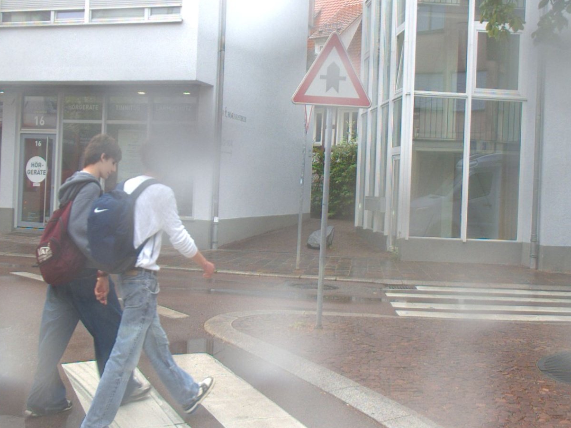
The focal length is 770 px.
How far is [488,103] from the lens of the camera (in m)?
19.2

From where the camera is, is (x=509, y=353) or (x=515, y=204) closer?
(x=509, y=353)

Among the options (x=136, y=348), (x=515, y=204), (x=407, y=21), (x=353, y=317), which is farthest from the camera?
(x=515, y=204)

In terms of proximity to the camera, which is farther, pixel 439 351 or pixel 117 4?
pixel 117 4

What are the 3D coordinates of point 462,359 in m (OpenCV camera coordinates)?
(1.59, 1.24, 6.94)

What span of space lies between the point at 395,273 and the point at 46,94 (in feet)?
29.2

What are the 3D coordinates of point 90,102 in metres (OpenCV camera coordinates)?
(-4.79, -2.62, 18.66)

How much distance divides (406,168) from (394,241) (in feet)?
6.19

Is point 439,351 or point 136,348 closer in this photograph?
point 136,348

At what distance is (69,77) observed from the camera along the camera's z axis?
54.1 feet

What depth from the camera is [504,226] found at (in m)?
17.8

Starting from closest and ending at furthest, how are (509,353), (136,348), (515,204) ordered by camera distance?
(136,348)
(509,353)
(515,204)

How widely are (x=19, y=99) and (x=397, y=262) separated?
960 centimetres

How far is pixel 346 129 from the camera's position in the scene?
29.0 metres

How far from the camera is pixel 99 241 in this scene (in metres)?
4.35

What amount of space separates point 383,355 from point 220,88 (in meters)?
10.8

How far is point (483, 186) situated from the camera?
19.4 m

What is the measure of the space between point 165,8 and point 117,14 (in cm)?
113

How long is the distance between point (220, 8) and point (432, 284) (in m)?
7.50

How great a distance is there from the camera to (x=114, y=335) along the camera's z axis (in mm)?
4597

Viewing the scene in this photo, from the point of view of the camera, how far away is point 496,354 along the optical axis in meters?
7.01

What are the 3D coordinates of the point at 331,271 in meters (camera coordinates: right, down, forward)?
(0.83, 0.99, 13.95)

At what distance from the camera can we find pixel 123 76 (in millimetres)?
16065
